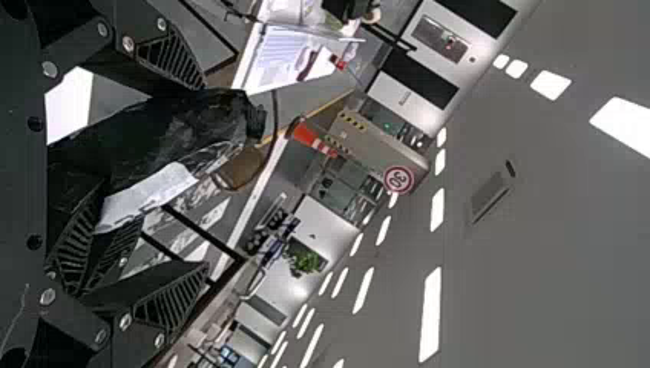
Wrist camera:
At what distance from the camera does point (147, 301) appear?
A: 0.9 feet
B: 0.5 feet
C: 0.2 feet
B

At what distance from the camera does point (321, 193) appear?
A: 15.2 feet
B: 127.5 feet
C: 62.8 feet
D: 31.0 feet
D

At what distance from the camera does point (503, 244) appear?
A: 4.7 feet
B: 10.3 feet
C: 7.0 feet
B

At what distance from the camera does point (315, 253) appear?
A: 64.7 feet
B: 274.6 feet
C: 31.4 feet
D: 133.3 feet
C

